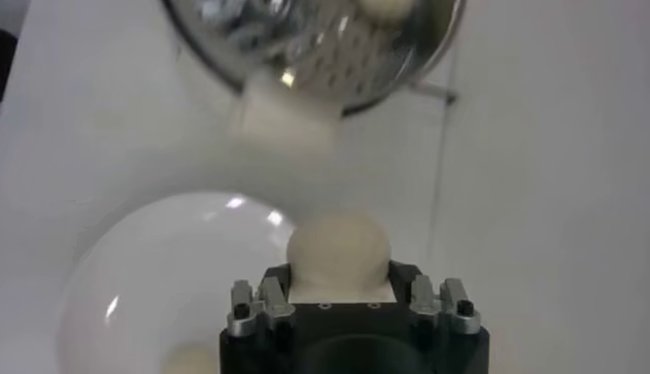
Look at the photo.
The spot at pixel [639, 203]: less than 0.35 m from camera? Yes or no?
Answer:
no
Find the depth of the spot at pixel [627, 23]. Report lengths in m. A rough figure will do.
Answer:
about 0.73 m
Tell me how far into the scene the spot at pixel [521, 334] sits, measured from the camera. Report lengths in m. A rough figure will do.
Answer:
about 0.62 m
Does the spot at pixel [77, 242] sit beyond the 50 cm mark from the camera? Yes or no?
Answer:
no
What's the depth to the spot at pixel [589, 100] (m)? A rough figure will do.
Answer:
about 0.69 m
